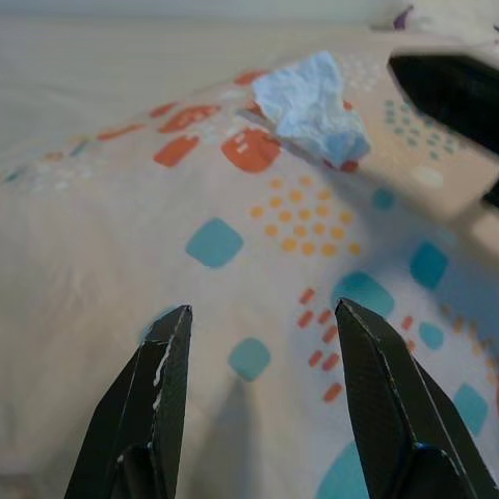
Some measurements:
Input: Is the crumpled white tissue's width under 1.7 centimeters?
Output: no
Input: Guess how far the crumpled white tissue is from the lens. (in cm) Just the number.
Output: 24.2
